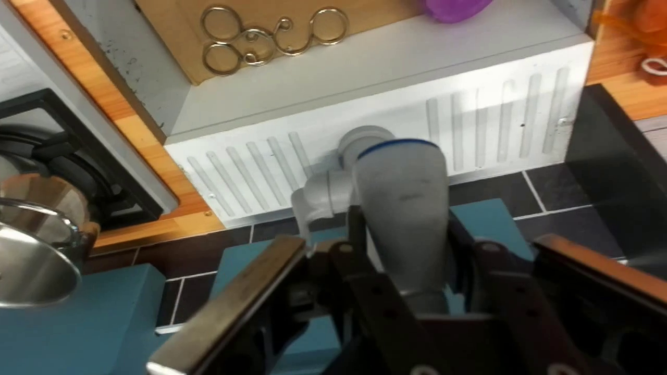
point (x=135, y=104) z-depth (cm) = 30.1
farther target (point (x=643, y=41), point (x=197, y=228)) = point (x=197, y=228)
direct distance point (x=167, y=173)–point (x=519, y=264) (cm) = 31.1
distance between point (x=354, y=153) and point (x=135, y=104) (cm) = 17.7
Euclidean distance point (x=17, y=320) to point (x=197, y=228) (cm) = 18.0
